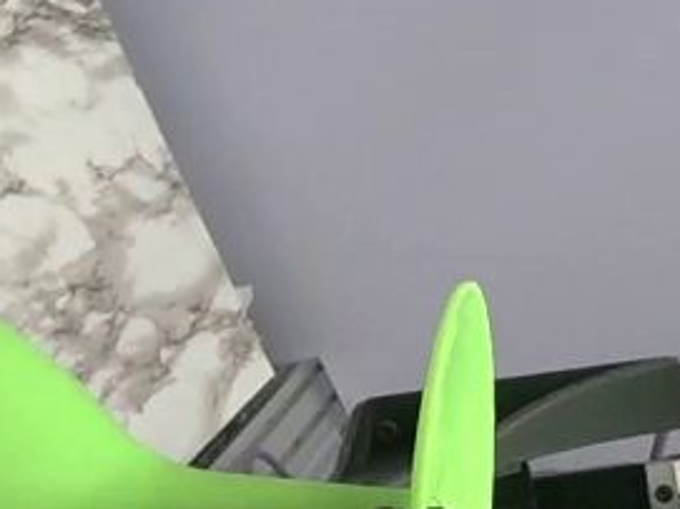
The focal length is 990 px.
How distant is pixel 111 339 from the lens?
0.64 metres

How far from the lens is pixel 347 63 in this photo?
0.73 meters

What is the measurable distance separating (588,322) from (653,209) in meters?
0.10

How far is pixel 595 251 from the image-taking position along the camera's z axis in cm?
70.9

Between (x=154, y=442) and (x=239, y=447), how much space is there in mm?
91

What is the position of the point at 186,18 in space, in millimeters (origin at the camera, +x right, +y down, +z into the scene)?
(-107, -166, 759)

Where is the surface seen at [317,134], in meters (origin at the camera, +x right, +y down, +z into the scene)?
(-0.014, -0.087, 0.755)

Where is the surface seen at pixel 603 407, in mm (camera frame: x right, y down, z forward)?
(75, 43, 273)

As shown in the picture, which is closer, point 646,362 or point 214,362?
point 646,362

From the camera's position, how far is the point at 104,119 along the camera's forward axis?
2.302 ft

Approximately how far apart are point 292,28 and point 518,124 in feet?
0.57

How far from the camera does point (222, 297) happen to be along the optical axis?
75.9cm

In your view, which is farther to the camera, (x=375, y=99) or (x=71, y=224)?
(x=375, y=99)

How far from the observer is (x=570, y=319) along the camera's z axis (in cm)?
73.6

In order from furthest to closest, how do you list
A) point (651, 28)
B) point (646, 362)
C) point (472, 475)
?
point (651, 28) → point (646, 362) → point (472, 475)

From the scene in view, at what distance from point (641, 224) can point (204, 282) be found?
31.9 centimetres

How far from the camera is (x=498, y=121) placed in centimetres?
70.1

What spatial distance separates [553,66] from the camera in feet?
2.21

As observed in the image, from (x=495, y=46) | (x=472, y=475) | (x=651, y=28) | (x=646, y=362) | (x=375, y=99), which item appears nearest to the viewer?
(x=472, y=475)

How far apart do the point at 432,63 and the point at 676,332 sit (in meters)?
0.26

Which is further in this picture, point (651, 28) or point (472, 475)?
point (651, 28)

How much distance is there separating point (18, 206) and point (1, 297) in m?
0.06

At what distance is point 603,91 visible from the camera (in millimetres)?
665
